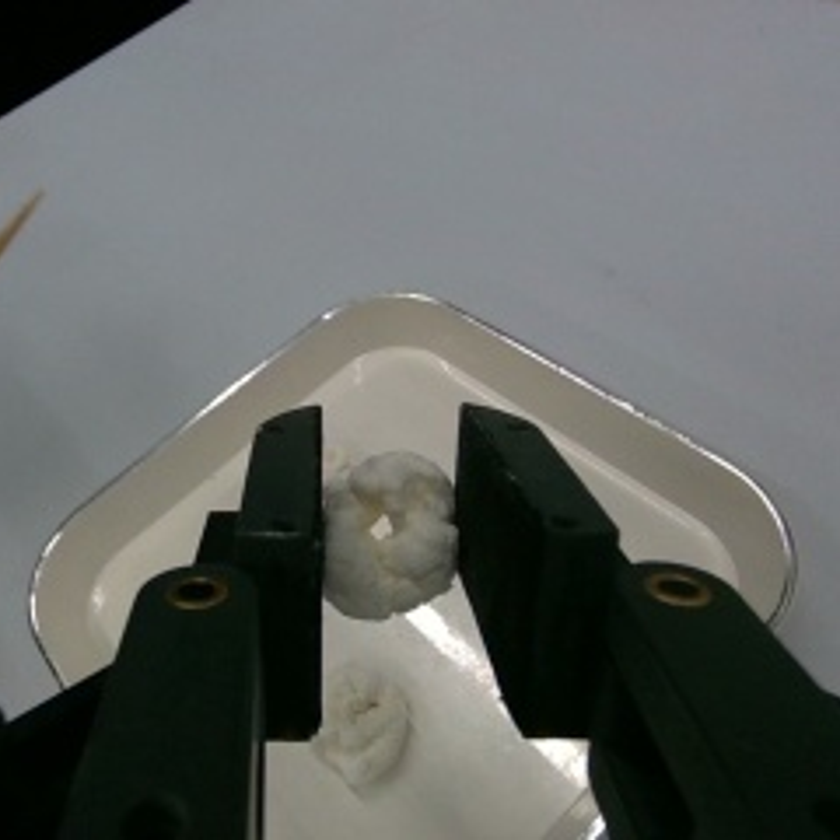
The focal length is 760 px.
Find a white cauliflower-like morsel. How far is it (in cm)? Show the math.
Pixel: (369, 712)
Edges: (351, 784), (374, 674)
Size in pixels = sqrt((374 - 351)**2 + (784 - 674)**2) = 112 px
Real size ~ 2.4 cm
Depth = focal length * real size / size in pixels = 760 * 2.4 / 112 = 16.3 cm
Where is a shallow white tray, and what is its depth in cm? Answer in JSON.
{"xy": [397, 358], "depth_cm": 24.6}
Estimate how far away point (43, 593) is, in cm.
20.8
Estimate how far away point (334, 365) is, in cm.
24.8
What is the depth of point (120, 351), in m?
0.291
